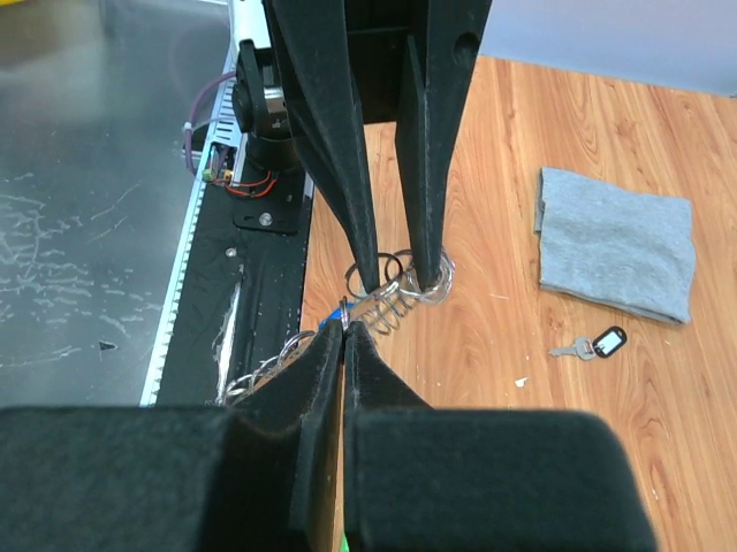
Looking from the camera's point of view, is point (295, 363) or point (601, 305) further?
point (601, 305)

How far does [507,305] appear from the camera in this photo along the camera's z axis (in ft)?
1.597

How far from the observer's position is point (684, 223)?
538mm

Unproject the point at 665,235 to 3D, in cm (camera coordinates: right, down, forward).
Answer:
(34.8, -4.4, 51.5)

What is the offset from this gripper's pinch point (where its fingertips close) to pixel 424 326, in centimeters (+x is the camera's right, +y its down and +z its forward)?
(6.7, 3.5, 31.3)

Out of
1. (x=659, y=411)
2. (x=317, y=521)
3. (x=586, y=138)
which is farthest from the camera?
(x=586, y=138)

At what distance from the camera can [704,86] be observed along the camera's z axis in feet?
2.470

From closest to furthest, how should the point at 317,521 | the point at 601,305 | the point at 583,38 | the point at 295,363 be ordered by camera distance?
1. the point at 317,521
2. the point at 295,363
3. the point at 601,305
4. the point at 583,38

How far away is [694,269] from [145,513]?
67.1 centimetres

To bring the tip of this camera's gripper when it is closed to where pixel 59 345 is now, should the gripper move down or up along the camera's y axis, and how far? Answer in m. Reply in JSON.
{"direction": "down", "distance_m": 0.045}

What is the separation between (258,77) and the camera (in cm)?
37.6

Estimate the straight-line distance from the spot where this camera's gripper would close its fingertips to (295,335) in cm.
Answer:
29.6

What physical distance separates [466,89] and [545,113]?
560mm

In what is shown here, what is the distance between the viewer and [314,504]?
0.199ft

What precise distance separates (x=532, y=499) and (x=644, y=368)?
543 mm

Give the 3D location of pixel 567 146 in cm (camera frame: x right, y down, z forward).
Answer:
(27.4, -17.2, 60.5)

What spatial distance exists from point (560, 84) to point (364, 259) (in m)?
0.639

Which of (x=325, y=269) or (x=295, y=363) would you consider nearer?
(x=295, y=363)

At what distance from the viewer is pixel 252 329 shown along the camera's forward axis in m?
0.432

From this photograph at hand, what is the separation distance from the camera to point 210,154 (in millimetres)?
507

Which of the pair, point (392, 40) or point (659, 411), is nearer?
point (392, 40)

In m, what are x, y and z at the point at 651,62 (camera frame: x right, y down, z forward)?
(0.462, -0.340, 0.715)

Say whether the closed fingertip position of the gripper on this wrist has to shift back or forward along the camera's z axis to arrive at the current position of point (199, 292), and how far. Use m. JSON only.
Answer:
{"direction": "forward", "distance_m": 0.288}

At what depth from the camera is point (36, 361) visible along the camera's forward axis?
38.8cm

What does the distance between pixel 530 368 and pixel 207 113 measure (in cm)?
46.7

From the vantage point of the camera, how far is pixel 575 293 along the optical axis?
0.492 meters

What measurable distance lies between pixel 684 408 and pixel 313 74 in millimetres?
527
